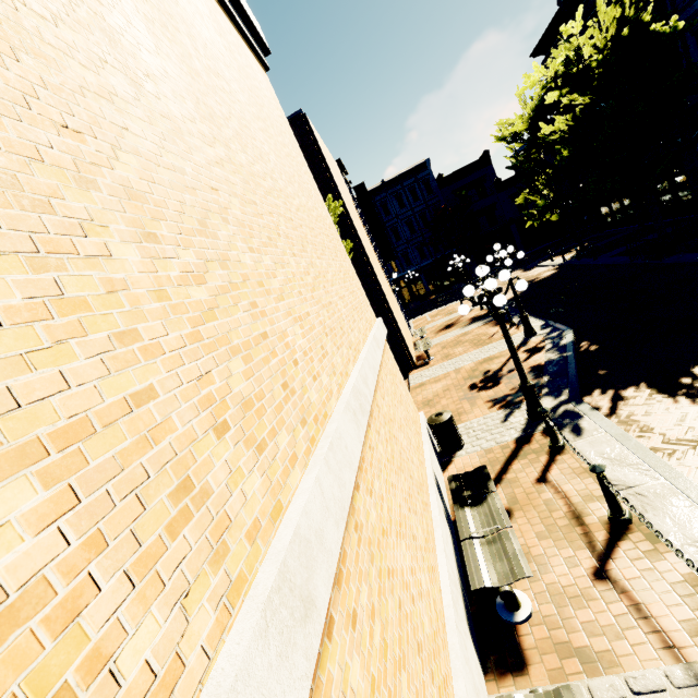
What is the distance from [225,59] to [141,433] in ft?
17.4

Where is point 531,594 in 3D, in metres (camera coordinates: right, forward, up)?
(2.31, 4.41, -3.11)

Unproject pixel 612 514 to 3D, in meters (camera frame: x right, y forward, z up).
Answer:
(3.62, 4.80, -2.27)

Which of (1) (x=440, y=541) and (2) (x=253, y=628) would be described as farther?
(1) (x=440, y=541)

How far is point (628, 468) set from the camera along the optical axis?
5.55 metres

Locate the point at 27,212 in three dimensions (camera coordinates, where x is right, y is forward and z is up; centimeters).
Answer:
(-103, 112, 44)

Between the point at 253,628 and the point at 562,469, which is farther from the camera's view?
the point at 562,469

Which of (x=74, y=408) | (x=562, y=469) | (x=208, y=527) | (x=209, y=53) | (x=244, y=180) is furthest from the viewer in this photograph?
(x=562, y=469)

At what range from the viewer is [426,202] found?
3809 centimetres

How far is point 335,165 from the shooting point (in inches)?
755

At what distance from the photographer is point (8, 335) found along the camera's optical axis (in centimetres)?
93

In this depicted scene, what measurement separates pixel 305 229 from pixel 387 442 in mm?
3143

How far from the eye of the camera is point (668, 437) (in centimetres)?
596

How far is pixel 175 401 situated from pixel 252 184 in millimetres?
2793

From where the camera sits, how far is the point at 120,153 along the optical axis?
1695mm

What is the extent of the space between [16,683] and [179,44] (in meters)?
4.25

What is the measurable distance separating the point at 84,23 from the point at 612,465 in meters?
7.84

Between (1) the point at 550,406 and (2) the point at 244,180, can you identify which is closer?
(2) the point at 244,180

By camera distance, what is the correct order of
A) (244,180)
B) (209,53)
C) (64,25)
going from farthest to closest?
(209,53) > (244,180) > (64,25)

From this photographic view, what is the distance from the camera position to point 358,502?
9.01 ft

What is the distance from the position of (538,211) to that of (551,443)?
75.6 ft

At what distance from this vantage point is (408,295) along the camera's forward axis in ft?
138

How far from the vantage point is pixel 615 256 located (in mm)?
18984
